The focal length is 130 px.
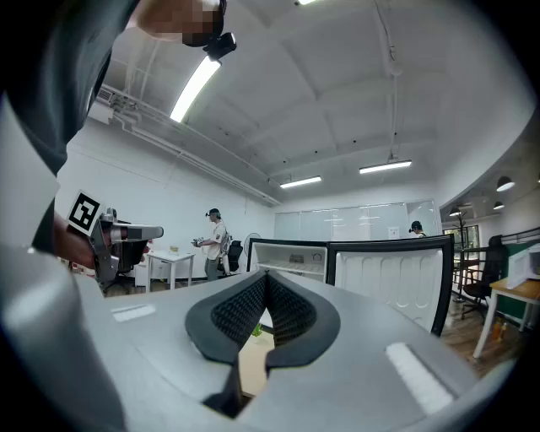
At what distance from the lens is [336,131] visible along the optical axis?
2.730m

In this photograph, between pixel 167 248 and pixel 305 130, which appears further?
pixel 305 130

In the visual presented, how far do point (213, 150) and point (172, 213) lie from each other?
2.116 m

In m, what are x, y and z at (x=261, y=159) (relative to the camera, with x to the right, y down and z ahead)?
(-0.318, -1.904, 4.321)

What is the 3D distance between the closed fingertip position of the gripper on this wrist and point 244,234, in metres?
4.427

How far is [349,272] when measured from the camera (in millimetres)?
379

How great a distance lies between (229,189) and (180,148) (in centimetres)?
191.4

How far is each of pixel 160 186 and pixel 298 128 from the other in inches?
145.92

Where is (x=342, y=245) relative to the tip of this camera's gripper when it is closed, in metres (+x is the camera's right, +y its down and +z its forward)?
(0.268, 0.061, 0.308)

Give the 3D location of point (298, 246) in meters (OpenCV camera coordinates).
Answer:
(0.130, 0.154, 0.570)

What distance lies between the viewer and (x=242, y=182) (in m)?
3.820

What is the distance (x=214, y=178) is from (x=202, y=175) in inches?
15.23

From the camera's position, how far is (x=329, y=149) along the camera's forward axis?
3425 mm

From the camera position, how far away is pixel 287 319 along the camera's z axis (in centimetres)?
7.7

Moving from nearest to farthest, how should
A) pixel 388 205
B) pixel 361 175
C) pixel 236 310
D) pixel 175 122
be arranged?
pixel 236 310 → pixel 175 122 → pixel 388 205 → pixel 361 175

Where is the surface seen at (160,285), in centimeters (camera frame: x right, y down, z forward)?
(-235.1, 155.4, 202.1)

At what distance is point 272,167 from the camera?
478.4 cm

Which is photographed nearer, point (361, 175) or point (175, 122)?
point (175, 122)

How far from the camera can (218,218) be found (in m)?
2.508

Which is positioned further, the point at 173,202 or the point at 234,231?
the point at 234,231

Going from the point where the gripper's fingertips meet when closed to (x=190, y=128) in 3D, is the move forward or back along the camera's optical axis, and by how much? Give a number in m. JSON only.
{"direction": "forward", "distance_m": 2.063}

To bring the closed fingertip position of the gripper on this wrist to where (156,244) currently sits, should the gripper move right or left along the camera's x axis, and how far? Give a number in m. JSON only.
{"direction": "left", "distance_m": 2.601}

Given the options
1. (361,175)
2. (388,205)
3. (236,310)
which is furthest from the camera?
(361,175)

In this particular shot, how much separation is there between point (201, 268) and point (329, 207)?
4612mm

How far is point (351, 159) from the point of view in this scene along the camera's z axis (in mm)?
3479

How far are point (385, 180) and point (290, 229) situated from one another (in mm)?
3940

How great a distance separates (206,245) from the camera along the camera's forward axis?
223.1 centimetres
